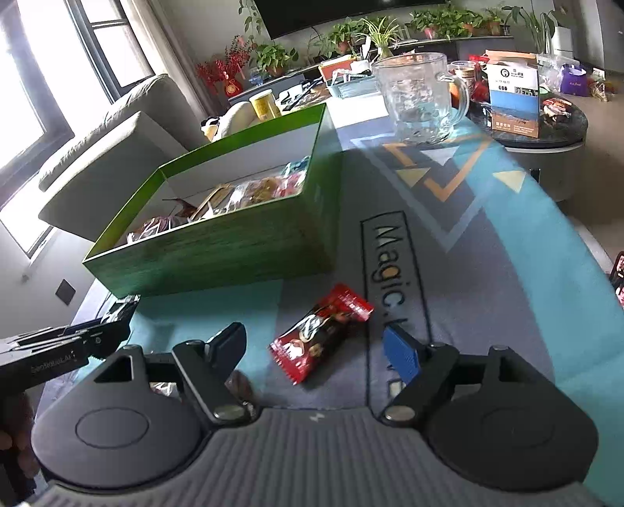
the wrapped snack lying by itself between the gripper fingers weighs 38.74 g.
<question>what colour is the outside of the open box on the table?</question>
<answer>green</answer>
<question>Is the surface at (287,200) more than 40 cm from where the picture was taken? True or false?</question>
<answer>False</answer>
<question>Give the 3D distance separating the red snack packet at (322,335) and the surface at (129,185). In cm, please.</question>
<answer>71.2 cm</answer>
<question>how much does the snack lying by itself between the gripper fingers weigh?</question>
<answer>38.74 g</answer>
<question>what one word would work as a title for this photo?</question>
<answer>snacks</answer>
<question>How far away from the viewer does the surface at (129,185) sit in cm?</question>
<answer>62.3 cm</answer>
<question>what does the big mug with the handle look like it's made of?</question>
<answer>it looks like it's made of clear glass.</answer>
<question>Which one's further back, the red snack packet at (322,335) or the surface at (527,195)?</question>
<answer>The surface at (527,195)</answer>
